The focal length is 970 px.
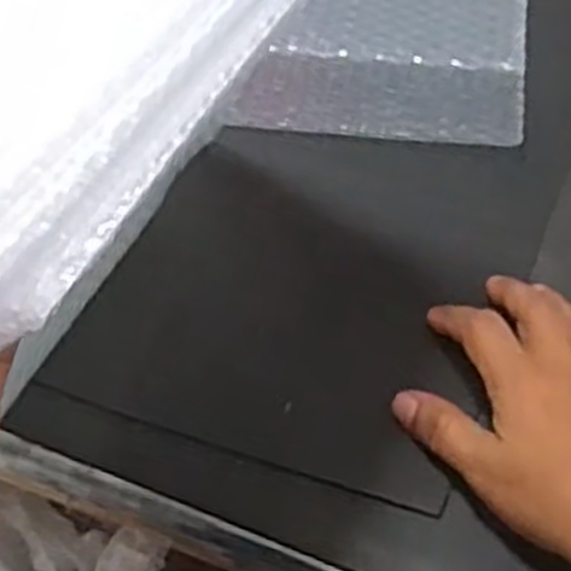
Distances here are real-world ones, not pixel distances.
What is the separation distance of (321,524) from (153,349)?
4.39 inches

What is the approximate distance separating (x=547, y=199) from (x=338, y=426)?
0.561ft

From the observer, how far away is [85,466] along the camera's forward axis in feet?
1.462

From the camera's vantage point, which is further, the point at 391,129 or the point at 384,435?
the point at 391,129

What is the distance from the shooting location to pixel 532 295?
449mm

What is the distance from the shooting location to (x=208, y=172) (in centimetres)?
52.7

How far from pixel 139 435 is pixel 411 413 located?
0.119 meters

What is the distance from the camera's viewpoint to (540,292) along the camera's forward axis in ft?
1.476

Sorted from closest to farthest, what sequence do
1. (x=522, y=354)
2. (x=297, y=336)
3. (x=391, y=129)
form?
(x=522, y=354)
(x=297, y=336)
(x=391, y=129)

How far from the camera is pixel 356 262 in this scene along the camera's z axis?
498mm

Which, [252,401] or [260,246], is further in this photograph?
[260,246]

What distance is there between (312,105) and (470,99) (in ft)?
0.299

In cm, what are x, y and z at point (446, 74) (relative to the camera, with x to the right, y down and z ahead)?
(9.5, -12.5, 56.4)

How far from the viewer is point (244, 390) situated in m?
0.454

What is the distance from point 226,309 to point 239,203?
0.219 ft

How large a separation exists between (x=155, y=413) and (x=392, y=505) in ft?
0.365

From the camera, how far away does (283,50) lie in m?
0.583

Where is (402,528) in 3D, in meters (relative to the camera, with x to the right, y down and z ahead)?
(0.049, 0.100, 0.416)

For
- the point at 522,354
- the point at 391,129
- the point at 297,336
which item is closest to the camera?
the point at 522,354

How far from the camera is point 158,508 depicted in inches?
17.04

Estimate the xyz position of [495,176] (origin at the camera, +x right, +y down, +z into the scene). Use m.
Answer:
(0.114, -0.059, 0.520)

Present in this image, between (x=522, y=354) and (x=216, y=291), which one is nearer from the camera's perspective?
(x=522, y=354)

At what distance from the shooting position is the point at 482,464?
0.400 metres
